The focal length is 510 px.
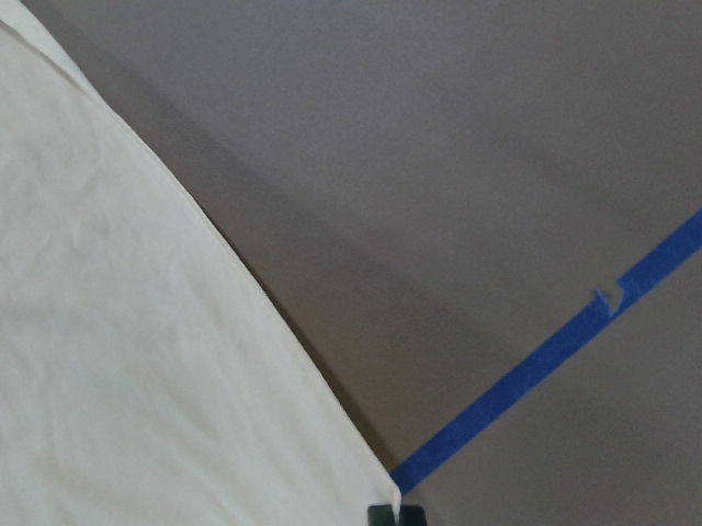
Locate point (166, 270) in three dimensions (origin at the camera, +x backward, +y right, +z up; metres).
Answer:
(-0.234, -0.086, -0.004)

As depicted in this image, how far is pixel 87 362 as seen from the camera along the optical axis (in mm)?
242

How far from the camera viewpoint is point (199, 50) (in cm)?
23.5

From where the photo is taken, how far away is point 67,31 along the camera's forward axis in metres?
0.255

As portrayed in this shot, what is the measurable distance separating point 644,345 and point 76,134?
0.269 m

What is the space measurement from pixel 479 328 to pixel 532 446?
0.158ft

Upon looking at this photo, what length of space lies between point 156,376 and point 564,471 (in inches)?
6.94

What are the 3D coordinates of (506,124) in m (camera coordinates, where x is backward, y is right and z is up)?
(-0.199, 0.060, 0.054)

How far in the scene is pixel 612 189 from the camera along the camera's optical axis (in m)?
0.189

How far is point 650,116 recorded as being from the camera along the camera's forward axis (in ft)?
0.612

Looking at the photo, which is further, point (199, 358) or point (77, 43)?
point (77, 43)

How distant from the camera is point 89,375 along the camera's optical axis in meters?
0.242

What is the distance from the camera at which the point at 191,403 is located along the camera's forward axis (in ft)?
0.746

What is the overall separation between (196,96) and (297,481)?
175 mm

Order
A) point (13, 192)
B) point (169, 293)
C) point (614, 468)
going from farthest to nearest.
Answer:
point (13, 192)
point (169, 293)
point (614, 468)

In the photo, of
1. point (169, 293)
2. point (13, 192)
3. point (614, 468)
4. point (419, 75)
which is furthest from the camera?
point (13, 192)

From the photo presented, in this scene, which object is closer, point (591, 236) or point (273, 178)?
point (591, 236)

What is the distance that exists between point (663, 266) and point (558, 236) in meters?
0.037

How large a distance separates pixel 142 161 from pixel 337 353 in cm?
13.0

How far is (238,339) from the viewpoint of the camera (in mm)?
223

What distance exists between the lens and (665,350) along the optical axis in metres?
0.182

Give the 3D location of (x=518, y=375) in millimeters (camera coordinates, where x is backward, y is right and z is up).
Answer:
(-194, 63, -44)

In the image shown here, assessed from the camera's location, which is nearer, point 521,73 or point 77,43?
point 521,73
